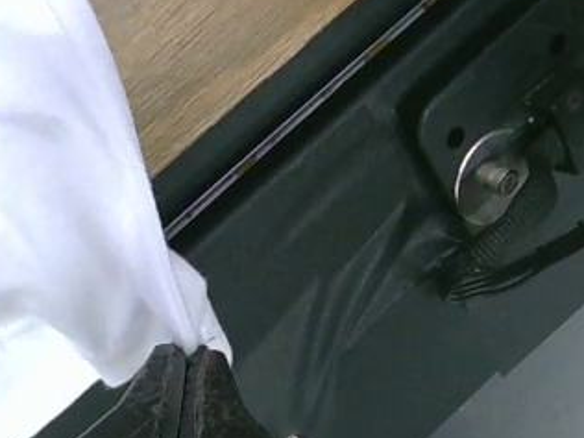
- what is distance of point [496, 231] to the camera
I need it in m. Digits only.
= 0.227
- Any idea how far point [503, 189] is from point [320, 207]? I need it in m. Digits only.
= 0.057
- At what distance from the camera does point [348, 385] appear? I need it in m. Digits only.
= 0.229
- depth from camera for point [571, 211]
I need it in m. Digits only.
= 0.247
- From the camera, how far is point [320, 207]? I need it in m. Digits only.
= 0.205
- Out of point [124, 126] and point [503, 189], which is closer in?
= point [124, 126]
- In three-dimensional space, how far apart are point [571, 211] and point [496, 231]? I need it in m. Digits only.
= 0.036
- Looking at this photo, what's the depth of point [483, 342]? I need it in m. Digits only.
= 0.253
